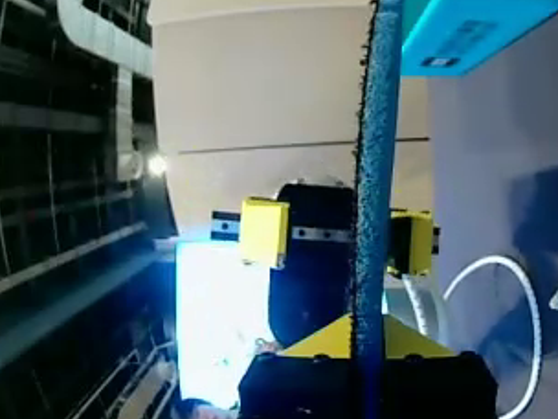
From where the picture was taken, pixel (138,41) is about 530.6 cm away.
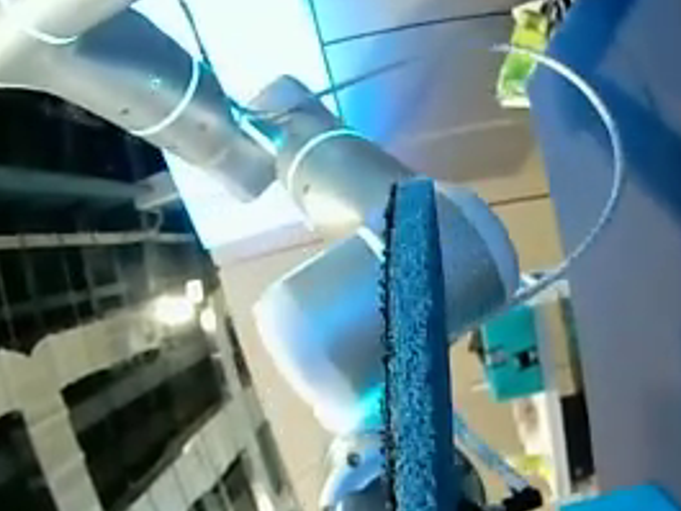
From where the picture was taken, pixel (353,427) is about 34.0 cm away.
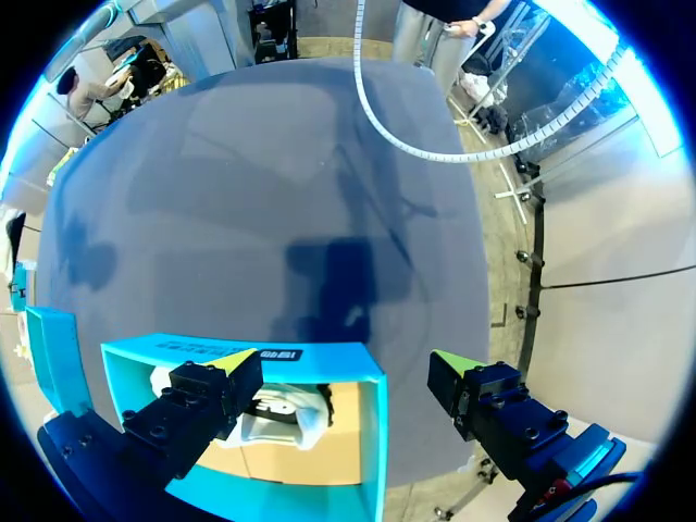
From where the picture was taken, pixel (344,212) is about 35.0 cm away.
